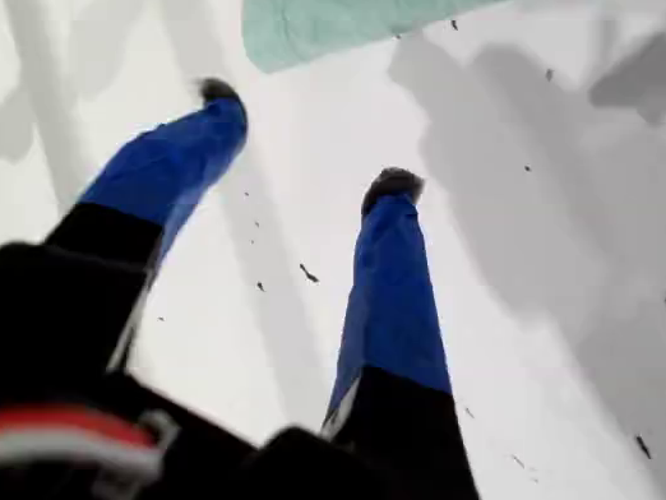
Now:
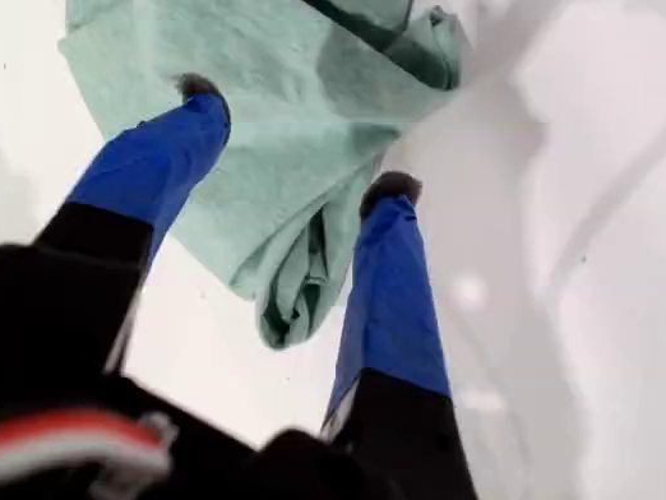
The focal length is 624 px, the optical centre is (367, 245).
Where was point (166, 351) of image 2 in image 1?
[334, 221]
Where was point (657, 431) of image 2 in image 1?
out of view
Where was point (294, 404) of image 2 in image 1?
[507, 332]
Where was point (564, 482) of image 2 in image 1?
out of view
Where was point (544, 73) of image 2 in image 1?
out of view
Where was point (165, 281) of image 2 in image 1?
[343, 119]
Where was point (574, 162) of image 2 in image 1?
out of view
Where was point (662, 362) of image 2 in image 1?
out of view
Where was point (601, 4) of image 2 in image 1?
out of view
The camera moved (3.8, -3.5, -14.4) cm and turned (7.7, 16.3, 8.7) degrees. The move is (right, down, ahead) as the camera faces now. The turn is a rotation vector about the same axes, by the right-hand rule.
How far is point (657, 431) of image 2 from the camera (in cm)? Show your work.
Match in image 1: out of view, so can't triangulate
Depth by eye: about 29.5 cm
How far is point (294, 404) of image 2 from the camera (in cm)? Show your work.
Match in image 1: (507, 332)
Lens distortion: small
Corrected for the turn = (507, 332) rotated by (-7.7, -16.3, -8.7) degrees = (347, 407)
Disparity in x = 347 - 294 = 53 px
Pixels from centre = 347 - 367 = -20 px
Depth = (focal length * move right - pixels from centre * move ahead) / disparity = (624 * 3.8 - (-20) * (-14.4)) / 53 = (2371.2 - 288) / 53 = 2083.2 / 53 = 39.3 cm
